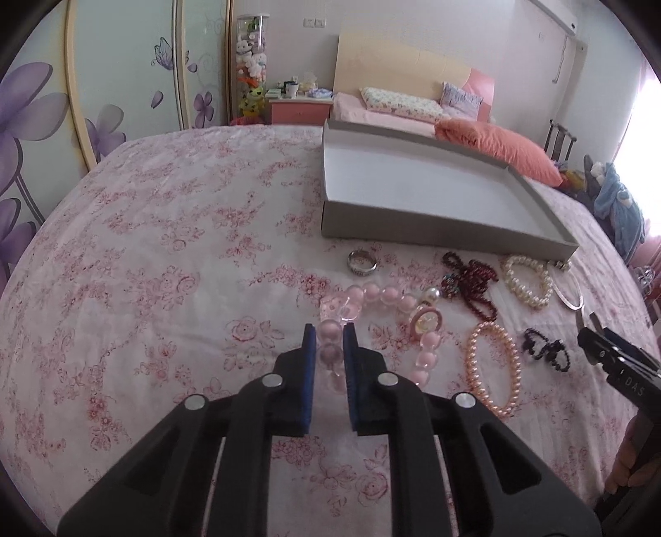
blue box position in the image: Not visible.
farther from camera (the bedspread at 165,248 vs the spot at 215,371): The bedspread at 165,248.
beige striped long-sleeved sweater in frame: No.
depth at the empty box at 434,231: 19.2 centimeters.
